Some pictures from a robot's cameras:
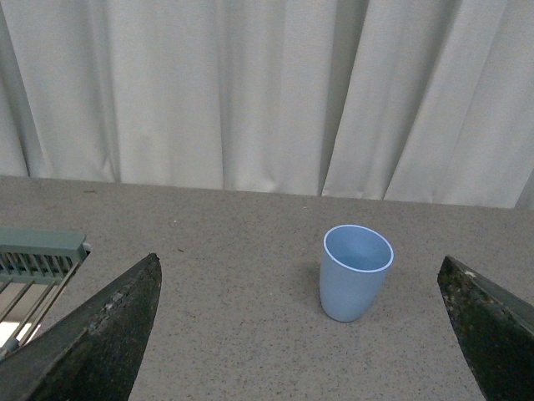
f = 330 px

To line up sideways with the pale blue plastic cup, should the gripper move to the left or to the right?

right

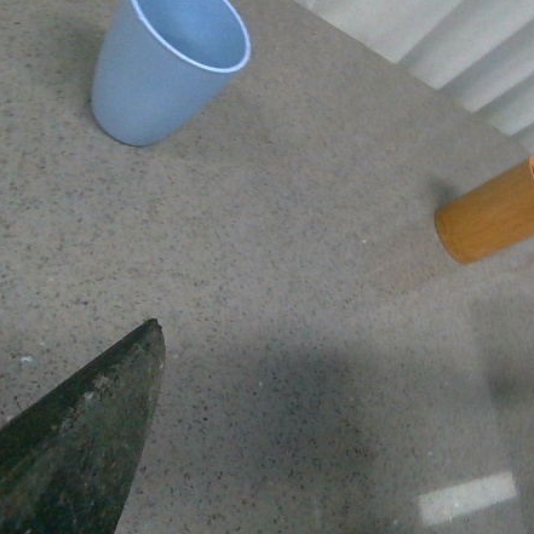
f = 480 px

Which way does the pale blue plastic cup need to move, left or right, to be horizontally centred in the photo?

right

